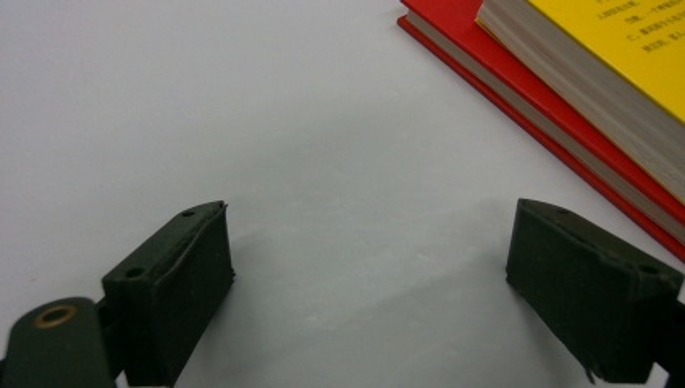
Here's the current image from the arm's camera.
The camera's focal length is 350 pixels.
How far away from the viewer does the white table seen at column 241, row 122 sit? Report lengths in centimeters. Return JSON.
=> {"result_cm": 12.5}
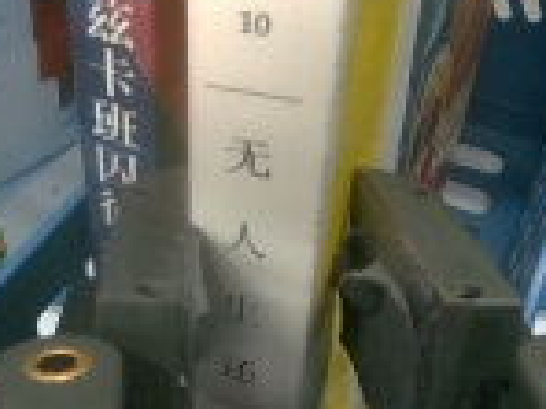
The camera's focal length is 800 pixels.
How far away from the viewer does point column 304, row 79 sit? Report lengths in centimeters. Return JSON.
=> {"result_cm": 7.8}
